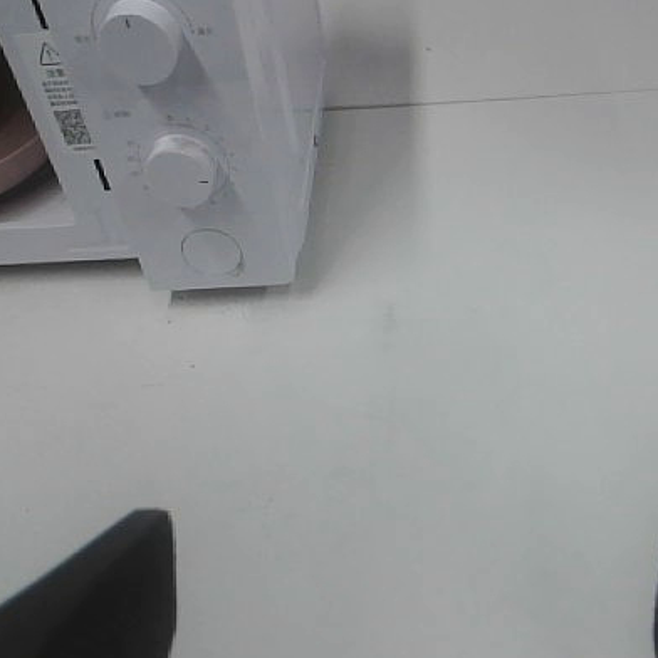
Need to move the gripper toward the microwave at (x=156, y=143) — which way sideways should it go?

left

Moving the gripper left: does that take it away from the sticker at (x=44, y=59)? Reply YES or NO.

NO

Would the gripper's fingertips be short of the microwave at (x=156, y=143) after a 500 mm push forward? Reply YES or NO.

NO

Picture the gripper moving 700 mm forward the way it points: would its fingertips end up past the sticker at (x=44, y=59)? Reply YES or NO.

YES

